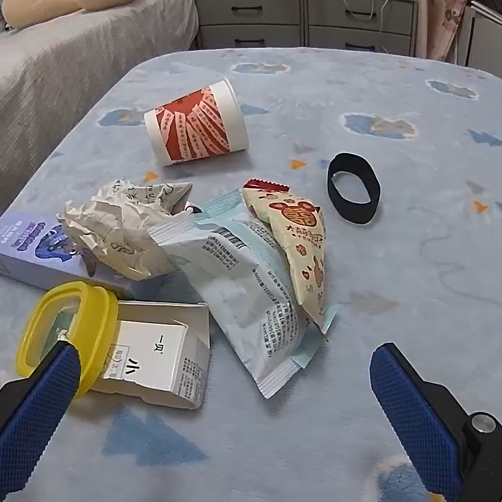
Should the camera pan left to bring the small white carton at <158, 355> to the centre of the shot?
Yes

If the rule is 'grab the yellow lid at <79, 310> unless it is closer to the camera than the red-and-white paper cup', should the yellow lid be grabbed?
No

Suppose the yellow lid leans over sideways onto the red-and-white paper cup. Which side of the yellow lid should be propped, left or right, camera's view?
Right

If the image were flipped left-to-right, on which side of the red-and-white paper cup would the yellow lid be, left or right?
Right

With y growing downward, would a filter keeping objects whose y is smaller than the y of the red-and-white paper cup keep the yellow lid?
No

